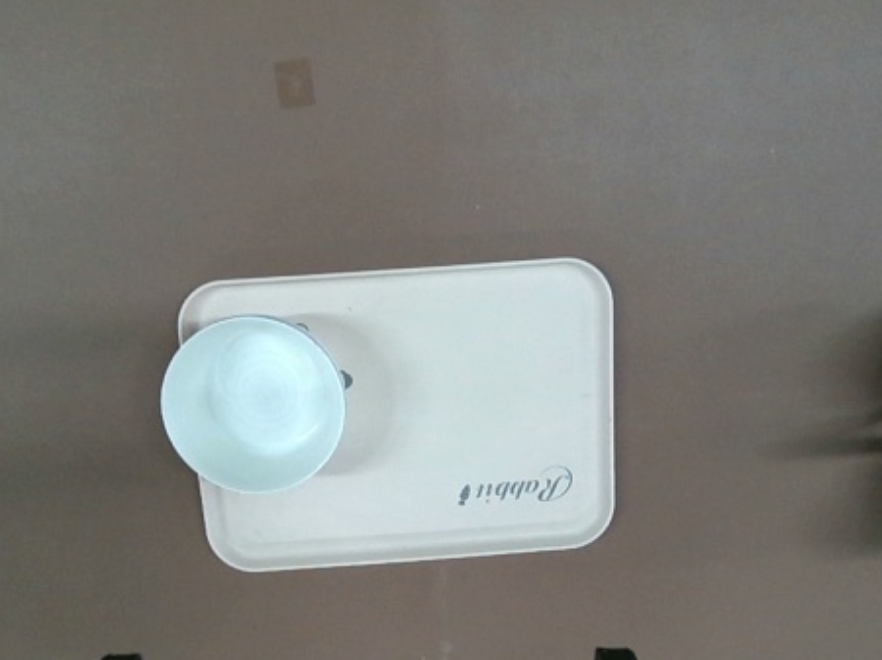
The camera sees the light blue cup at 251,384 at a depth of 53.0 cm.
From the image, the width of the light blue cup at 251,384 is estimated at 11.8 cm.
